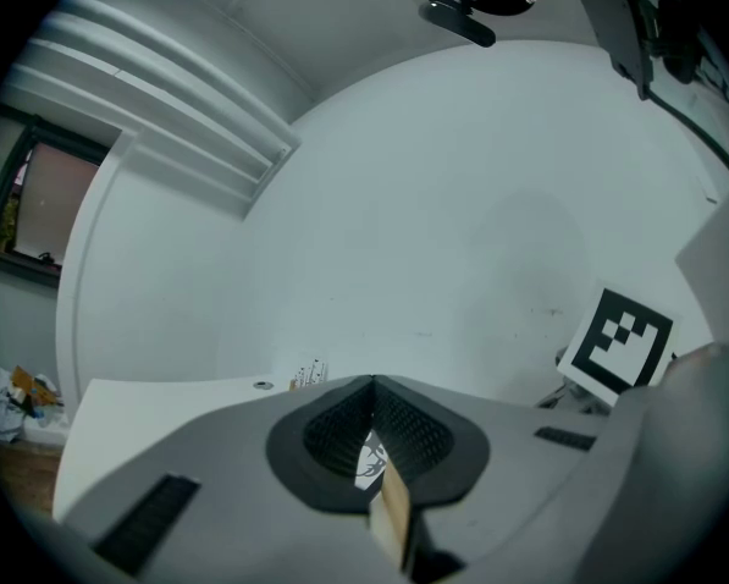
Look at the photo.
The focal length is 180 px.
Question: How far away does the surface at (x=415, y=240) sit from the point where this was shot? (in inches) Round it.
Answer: Approx. 17 inches

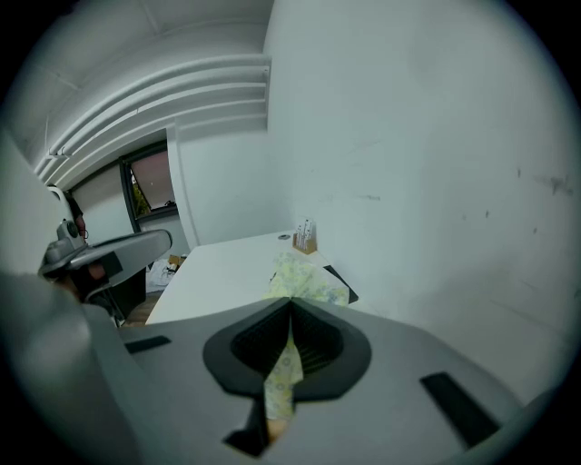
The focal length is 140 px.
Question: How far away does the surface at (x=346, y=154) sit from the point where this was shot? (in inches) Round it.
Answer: Approx. 11 inches

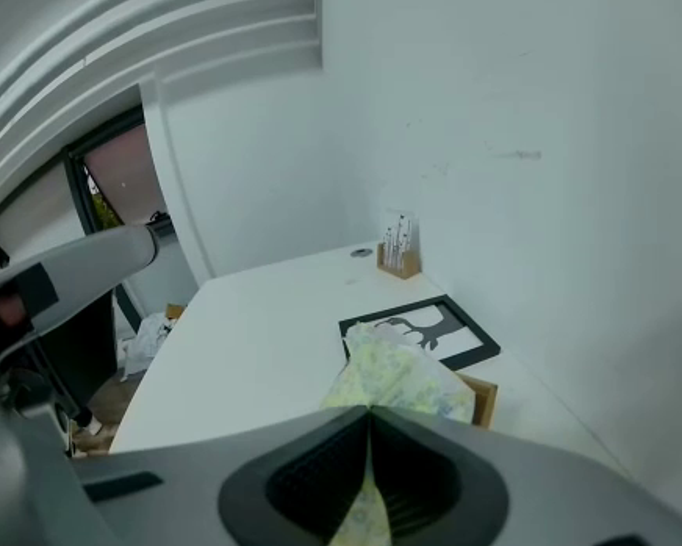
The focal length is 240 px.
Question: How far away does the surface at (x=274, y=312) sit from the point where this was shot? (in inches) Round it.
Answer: Approx. 19 inches

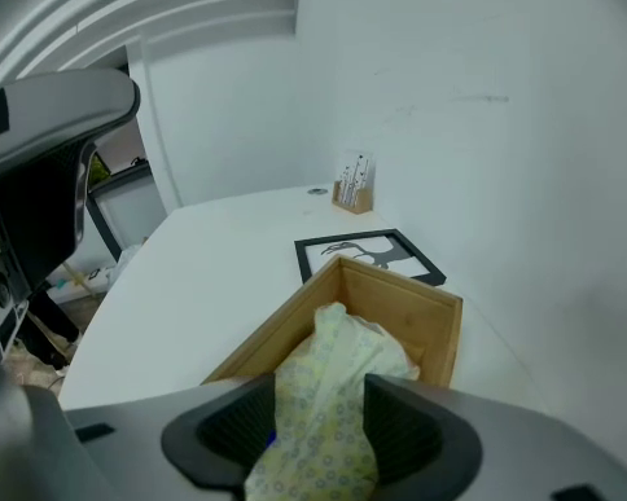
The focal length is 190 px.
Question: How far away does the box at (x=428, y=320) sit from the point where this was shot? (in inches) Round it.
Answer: Approx. 6 inches

